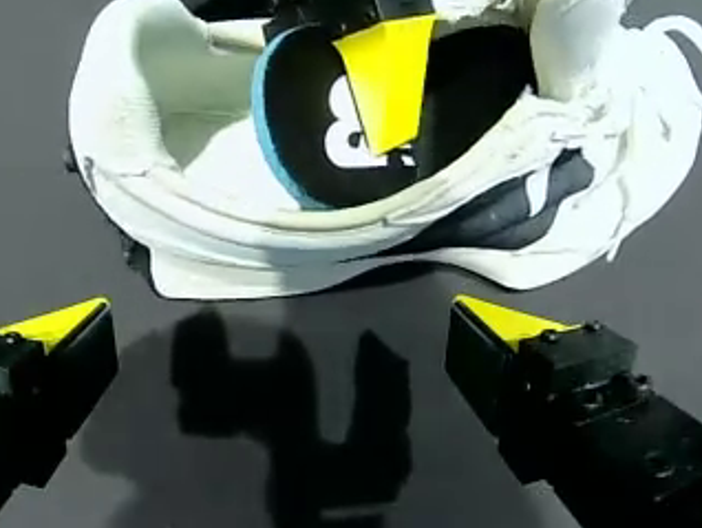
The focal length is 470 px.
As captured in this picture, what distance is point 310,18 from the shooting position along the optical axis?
0.12m

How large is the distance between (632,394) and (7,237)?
244 millimetres

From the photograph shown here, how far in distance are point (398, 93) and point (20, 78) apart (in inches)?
8.53

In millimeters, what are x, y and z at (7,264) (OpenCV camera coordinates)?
(-162, 10, 182)

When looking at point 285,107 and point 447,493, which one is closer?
point 285,107

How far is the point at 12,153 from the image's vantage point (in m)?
0.19

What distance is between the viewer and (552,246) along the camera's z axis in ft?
0.60

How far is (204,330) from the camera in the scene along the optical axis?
0.631ft

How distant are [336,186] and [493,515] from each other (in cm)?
17.5

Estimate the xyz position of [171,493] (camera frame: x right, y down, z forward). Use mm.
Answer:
(-71, 106, 178)

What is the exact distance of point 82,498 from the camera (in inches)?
6.70

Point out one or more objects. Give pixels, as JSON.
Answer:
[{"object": "shoe", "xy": [449, 129]}]

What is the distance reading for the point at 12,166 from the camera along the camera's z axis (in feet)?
0.62

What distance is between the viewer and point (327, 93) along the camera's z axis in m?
0.12

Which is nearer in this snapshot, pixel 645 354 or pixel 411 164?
pixel 411 164

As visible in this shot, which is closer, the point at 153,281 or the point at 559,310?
the point at 153,281

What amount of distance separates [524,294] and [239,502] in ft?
0.51

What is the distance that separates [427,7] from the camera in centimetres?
11.5
